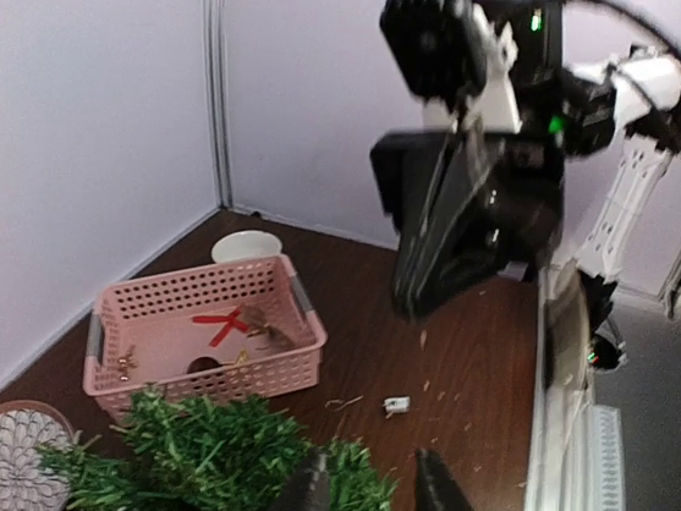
[request] Check which of the surface at x=334, y=179 and the surface at x=17, y=262 is farther from the camera.
[reply] The surface at x=334, y=179.
[request] Check which of the surface at x=325, y=355 and the surface at x=175, y=139 is farther from the camera.
[reply] The surface at x=175, y=139.
[request] Check which of the surface at x=115, y=246 and the surface at x=367, y=179 is farther from the camera.
[reply] The surface at x=367, y=179.
[request] Say the depth of the surface at x=136, y=374.
[reply] Around 0.513 m.
